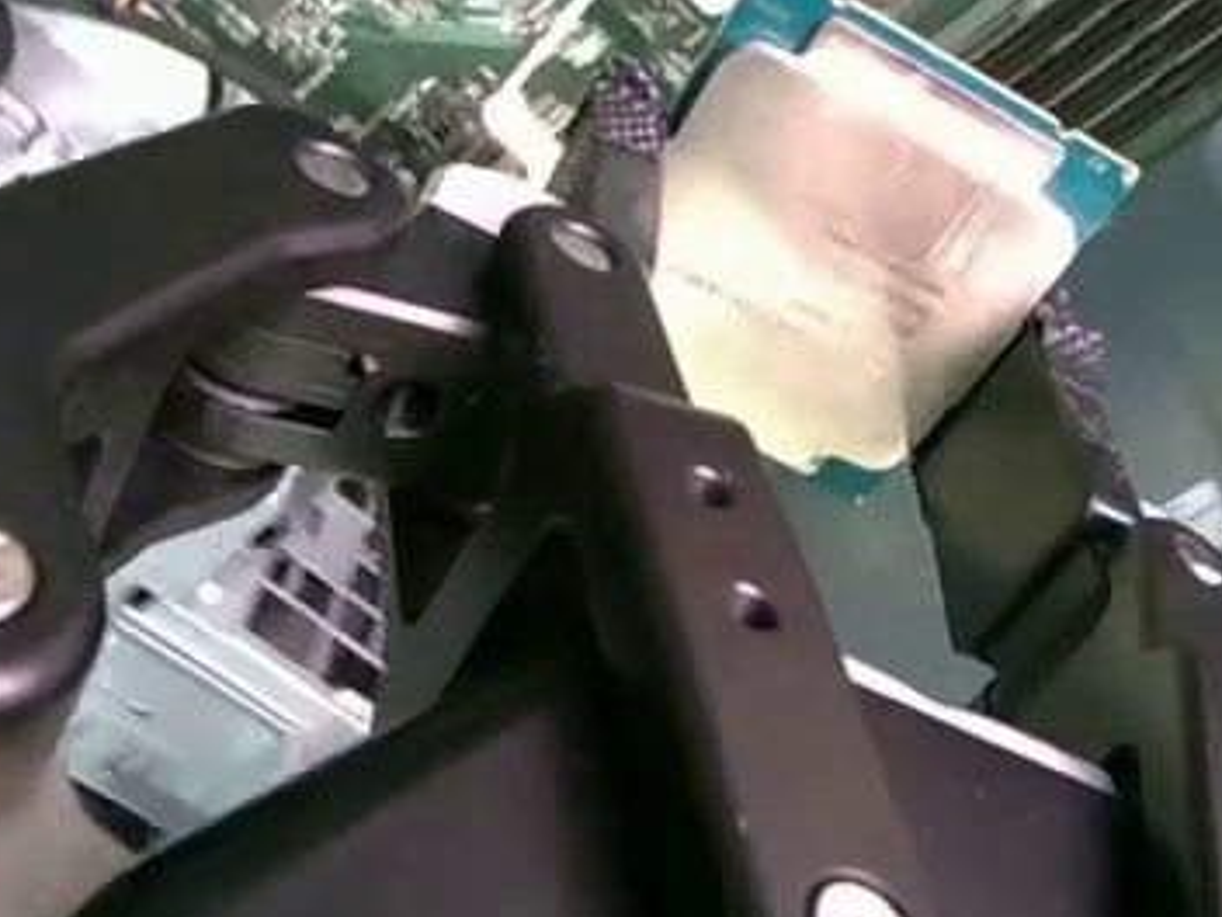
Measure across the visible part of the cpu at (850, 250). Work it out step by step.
Real span ≈ 4.2 cm
Opposite edges: (666, 141), (1001, 339)
Apparent span = sqrt((1001 - 666)^2 + (339 - 141)^2) = 389 px
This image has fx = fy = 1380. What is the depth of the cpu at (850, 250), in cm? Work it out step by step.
Distance from the camera = focal length * real span / apparent span = 1380 * 4.2 / 389 = 14.9 cm
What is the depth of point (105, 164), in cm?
9.1
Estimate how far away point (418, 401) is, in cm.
10.8
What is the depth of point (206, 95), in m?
0.321
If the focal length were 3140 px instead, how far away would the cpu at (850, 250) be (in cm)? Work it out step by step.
Distance from the camera = focal length * real span / apparent span = 3140 * 4.2 / 389 = 33.9 cm
